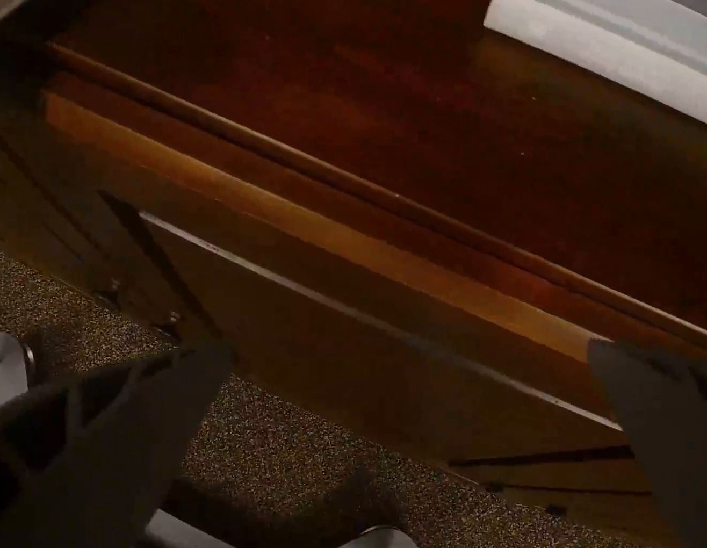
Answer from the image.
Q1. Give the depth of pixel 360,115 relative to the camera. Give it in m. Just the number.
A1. 0.176

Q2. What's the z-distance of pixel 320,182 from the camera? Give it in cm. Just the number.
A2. 17.6

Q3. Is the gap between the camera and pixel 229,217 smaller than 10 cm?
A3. No

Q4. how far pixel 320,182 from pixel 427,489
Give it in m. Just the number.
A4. 0.790

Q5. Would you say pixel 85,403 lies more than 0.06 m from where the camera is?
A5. Yes

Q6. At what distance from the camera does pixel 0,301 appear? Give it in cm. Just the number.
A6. 93.3

